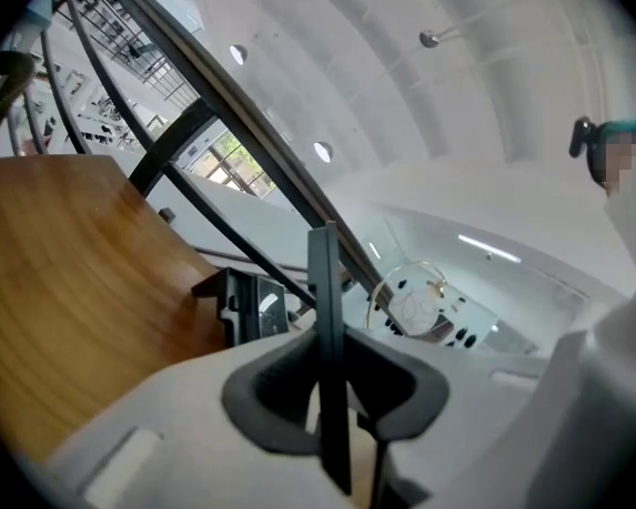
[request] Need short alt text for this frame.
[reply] Gripper view beside wooden surface and railing
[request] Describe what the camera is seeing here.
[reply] A tilted wide-angle view past a dark gripper shows a wooden surface, a black railing, and a bright white interior with a curved ceiling and part of a person at the right edge.
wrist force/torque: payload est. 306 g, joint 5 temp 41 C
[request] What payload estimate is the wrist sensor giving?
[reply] 306 g
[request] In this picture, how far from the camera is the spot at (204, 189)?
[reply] 4.7 feet.
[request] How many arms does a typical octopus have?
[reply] Eight
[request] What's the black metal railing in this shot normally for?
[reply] It keeps people from falling over an edge and gives them something to hold.
